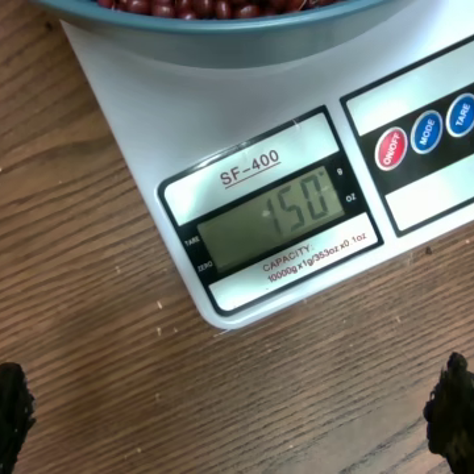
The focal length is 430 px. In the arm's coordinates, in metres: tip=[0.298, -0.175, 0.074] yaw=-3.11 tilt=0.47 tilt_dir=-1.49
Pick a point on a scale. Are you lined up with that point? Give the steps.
Scale: at (315, 159)
Going straight down, the gripper lands at: (242, 329)
Offset right in the image ~ 0.026 m
Offset up in the image ~ 0.063 m
Image right, in the arm's axes = (cos(yaw), sin(yaw)) = (cos(-3.11), sin(-3.11)) = (-1.000, -0.032)
Image up, in the arm's axes = (-sin(yaw), cos(yaw)) = (0.032, -1.000)
Move = offset right * image right + offset up * image up = 0.026 * (-1.000, -0.032) + 0.063 * (0.032, -1.000) = (-0.024, -0.064) m
Goal = tip + move = (0.298, -0.175) + (-0.024, -0.064) = (0.274, -0.239) m
Distance to move = sqrt((-0.024)**2 + (-0.064)**2) = 0.068 m
Lined up (within 0.02 m)? 0.068 >= 0.02, so no
